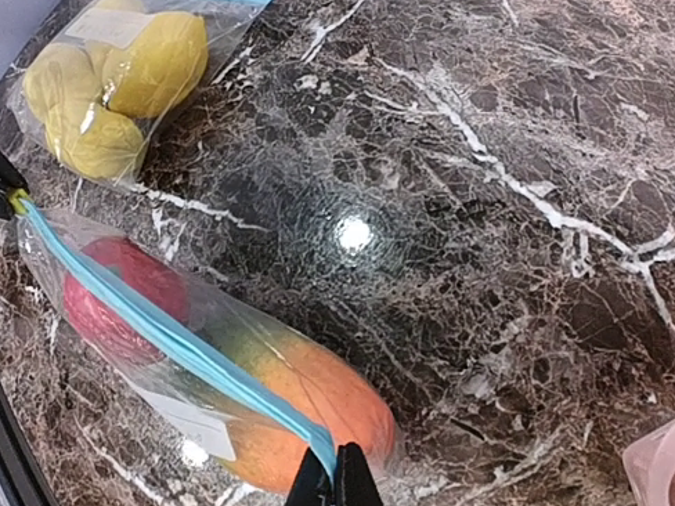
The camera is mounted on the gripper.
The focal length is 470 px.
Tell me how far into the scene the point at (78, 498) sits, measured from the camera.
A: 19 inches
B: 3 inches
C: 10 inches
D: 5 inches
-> C
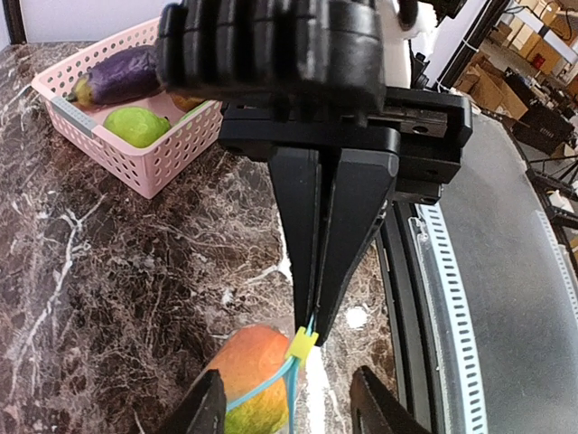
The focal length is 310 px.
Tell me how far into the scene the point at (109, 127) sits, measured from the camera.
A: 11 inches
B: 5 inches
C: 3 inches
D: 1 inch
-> A
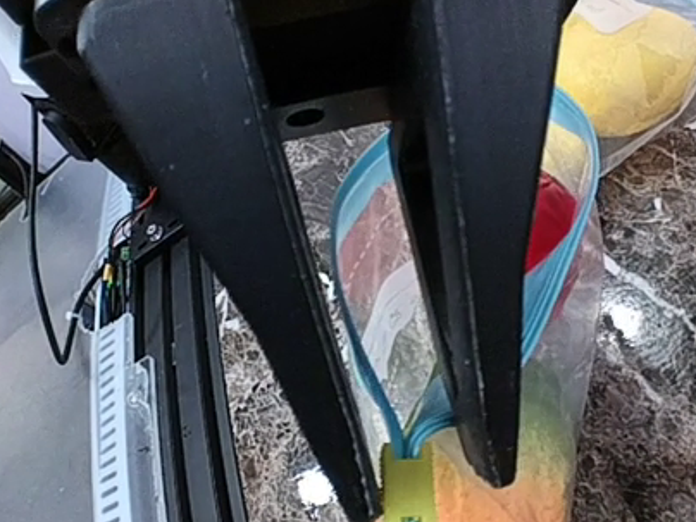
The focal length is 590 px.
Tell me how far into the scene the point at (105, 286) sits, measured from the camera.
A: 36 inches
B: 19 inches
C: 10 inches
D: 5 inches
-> B
